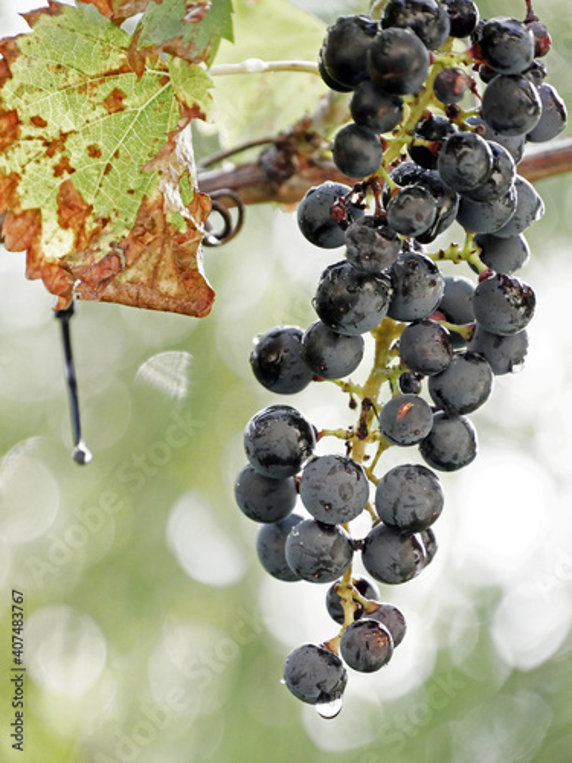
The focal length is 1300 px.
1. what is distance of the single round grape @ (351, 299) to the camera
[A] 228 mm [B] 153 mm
A
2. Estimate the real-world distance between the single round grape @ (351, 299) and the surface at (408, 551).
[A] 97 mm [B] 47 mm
B
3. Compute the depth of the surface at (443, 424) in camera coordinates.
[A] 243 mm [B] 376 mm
A
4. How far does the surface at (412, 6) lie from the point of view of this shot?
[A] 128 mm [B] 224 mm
B
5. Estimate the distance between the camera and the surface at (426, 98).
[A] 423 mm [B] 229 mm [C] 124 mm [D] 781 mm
B
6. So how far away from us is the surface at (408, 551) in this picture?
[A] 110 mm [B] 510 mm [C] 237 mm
C
